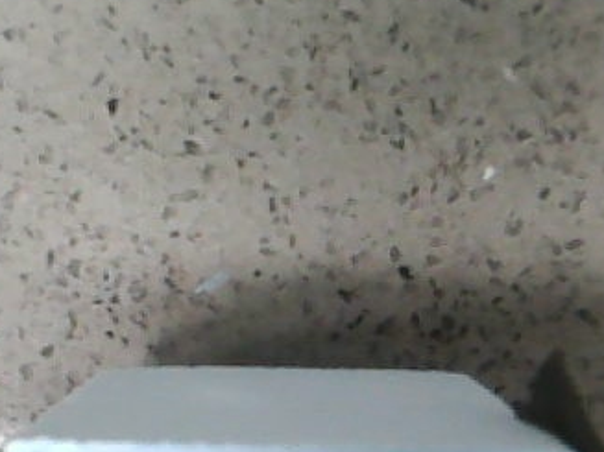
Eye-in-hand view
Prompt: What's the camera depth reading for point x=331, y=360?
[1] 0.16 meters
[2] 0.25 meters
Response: 1

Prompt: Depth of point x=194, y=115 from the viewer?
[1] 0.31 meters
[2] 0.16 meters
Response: 2

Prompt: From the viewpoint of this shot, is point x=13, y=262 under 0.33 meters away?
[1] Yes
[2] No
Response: 1

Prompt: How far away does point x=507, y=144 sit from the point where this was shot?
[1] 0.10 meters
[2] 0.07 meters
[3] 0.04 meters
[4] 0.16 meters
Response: 4

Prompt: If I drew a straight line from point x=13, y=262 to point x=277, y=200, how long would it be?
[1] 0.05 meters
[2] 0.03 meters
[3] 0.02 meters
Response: 1

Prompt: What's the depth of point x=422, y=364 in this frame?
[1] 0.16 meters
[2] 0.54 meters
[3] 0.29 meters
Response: 1

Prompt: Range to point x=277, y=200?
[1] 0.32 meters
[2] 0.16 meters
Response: 2

